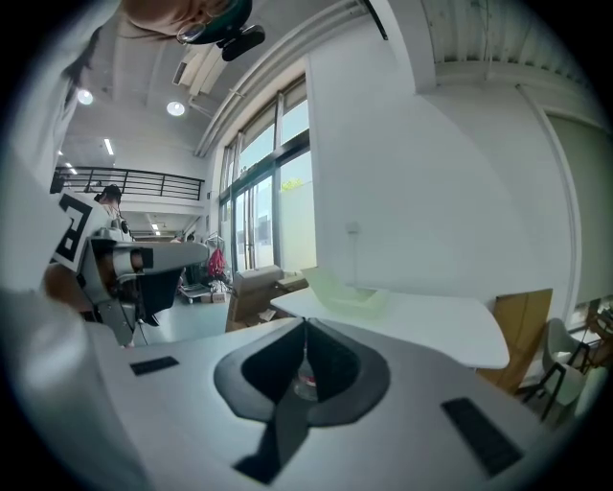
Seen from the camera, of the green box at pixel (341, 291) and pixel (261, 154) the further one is pixel (261, 154).
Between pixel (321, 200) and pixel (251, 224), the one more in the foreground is pixel (321, 200).
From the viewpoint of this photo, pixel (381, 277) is 1.01 metres away.
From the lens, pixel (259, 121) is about 2.81 metres away.
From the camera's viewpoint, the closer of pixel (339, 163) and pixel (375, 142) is pixel (375, 142).
